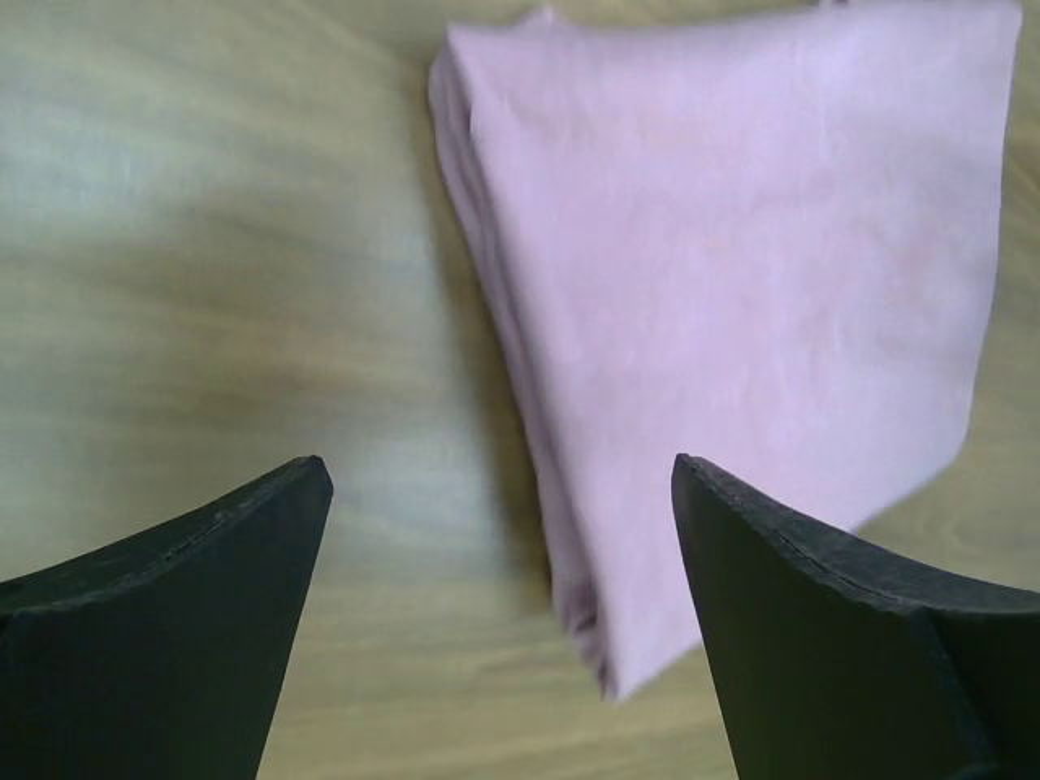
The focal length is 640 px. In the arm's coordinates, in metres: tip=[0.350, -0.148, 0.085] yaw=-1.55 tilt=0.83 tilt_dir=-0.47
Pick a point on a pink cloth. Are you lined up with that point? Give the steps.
Pink cloth: at (732, 223)
Going straight down, the gripper lands at: (408, 413)
Gap right in the image: about 0.111 m
Gap up in the image: about 0.063 m
Image right, in the arm's axes = (cos(yaw), sin(yaw)) = (cos(-1.55), sin(-1.55)) = (0.021, -1.000)
Image up, in the arm's axes = (-sin(yaw), cos(yaw)) = (1.000, 0.021)
Move = gap right * image right + gap up * image up = 0.111 * (0.021, -1.000) + 0.063 * (1.000, 0.021) = (0.065, -0.110) m
New position = tip + move = (0.350, -0.148) + (0.065, -0.110) = (0.415, -0.258) m
Distance to move = sqrt(0.065^2 + (-0.110)^2) = 0.128 m
Lined up (within 0.02 m)? 0.128 >= 0.02, so no
